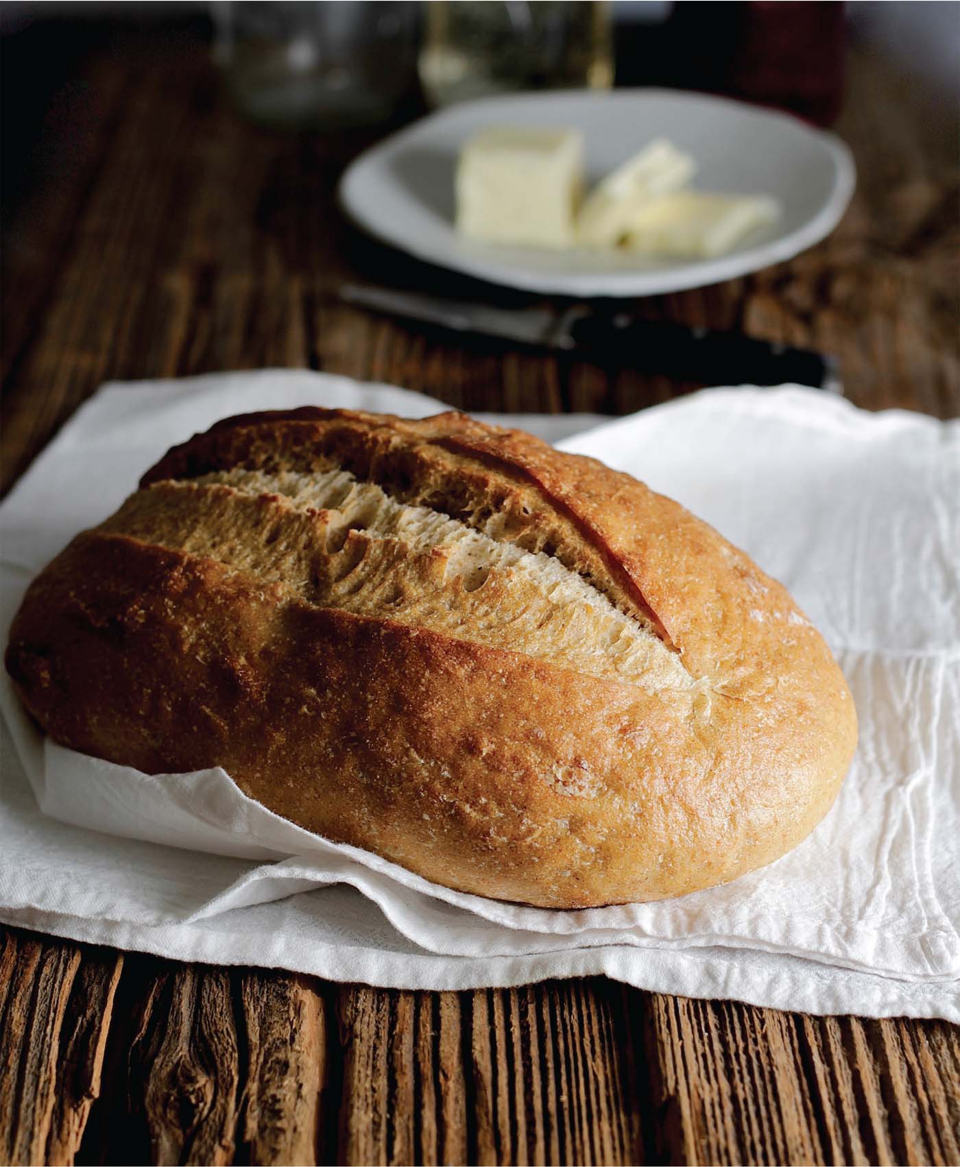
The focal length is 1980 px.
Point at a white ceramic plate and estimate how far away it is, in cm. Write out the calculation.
Position in the image: (609, 134)
Endpoints: (340, 194), (852, 177)
Apparent span = √((852 - 340)² + (194 - 177)²) = 512 px
Real span ≈ 20.6 cm
Depth = focal length · real span / apparent span = 1980 · 20.6 / 512 = 79.7 cm
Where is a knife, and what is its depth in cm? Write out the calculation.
Position in the image: (616, 340)
Endpoints: (339, 295), (836, 375)
Apparent span = √((836 - 339)² + (375 - 295)²) = 503 px
Real span ≈ 17.9 cm
Depth = focal length · real span / apparent span = 1980 · 17.9 / 503 = 70.5 cm
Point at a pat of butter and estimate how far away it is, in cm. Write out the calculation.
Position in the image: (697, 223)
Endpoints: (626, 235), (779, 210)
Apparent span = √((779 - 626)² + (235 - 210)²) = 155 px
Real span ≈ 5.9 cm
Depth = focal length · real span / apparent span = 1980 · 5.9 / 155 = 75.4 cm
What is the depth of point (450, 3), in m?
0.866
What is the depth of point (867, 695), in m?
0.561
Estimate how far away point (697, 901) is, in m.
0.507
